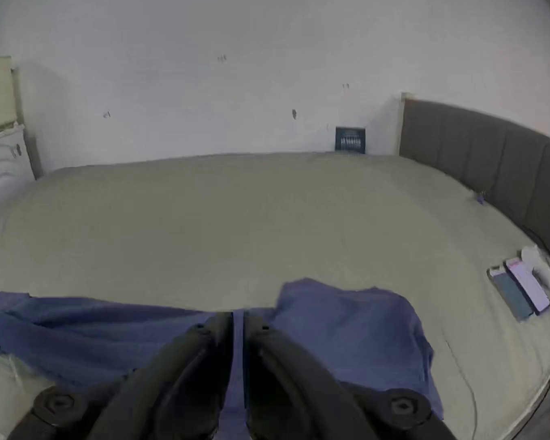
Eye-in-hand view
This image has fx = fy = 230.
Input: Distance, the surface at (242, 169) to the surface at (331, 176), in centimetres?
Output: A straight line from the surface at (242, 169) to the surface at (331, 176) would be 31.2 centimetres long.
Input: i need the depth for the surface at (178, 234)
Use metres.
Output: The surface at (178, 234) is at a depth of 0.427 metres.
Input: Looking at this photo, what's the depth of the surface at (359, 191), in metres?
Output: The distance from the camera to the surface at (359, 191) is 0.636 metres.
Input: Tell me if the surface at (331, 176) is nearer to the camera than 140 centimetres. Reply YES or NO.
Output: YES
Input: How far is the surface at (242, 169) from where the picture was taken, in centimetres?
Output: The depth of the surface at (242, 169) is 80.4 centimetres.
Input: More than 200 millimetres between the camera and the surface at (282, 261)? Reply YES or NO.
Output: YES
